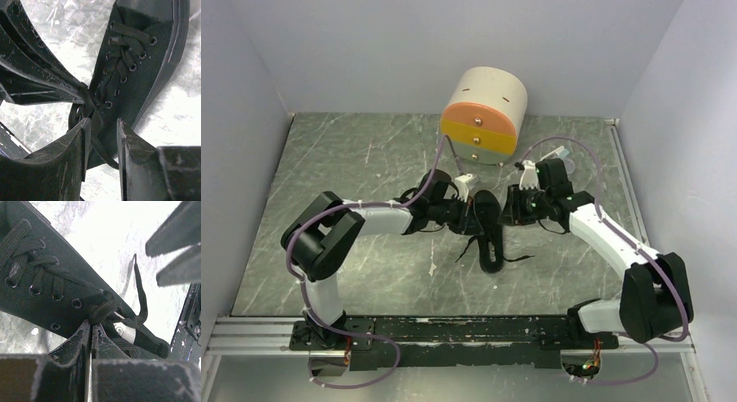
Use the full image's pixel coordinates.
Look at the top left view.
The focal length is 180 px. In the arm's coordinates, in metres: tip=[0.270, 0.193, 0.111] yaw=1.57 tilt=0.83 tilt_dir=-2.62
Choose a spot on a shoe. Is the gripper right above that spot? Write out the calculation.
Shoe: pixel (143, 62)
Where the gripper would land: (133, 107)
Gap right in the picture ~ 0.011 m
Gap up in the picture ~ 0.050 m
Picture right, in the arm's axes = (cos(yaw), sin(yaw)) = (cos(1.57), sin(1.57)) = (0.001, 1.000)
Picture up, in the arm's axes = (-sin(yaw), cos(yaw)) = (-1.000, 0.001)
Move = gap right * picture right + gap up * picture up = 0.011 * (0.001, 1.000) + 0.050 * (-1.000, 0.001) = (-0.050, 0.011) m
New position = tip + move = (0.270, 0.193) + (-0.050, 0.011) = (0.220, 0.204) m
Distance to move = sqrt((-0.050)**2 + 0.011**2) = 0.051 m
Lined up (within 0.02 m)? 0.051 >= 0.02, so no
